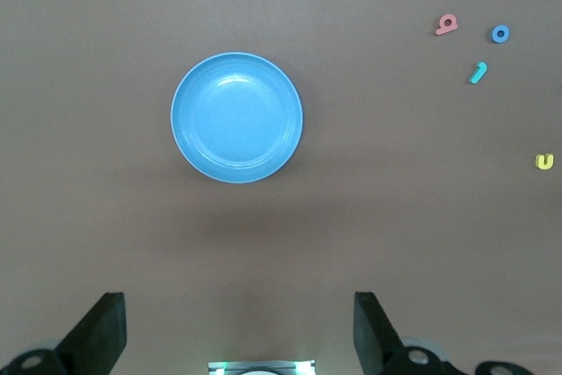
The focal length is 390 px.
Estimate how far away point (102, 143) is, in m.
0.615
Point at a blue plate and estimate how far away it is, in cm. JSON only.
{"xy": [236, 109], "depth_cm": 59.7}
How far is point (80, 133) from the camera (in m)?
0.612
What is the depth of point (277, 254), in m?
0.656
